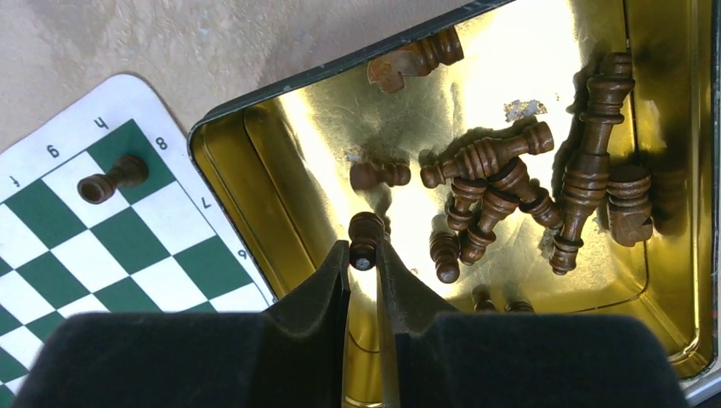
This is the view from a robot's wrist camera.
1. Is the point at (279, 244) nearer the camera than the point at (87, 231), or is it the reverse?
It looks like the point at (279, 244) is nearer.
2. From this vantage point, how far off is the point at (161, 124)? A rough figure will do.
It's about 19 centimetres away.
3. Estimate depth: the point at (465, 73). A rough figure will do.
Roughly 16 centimetres from the viewpoint.
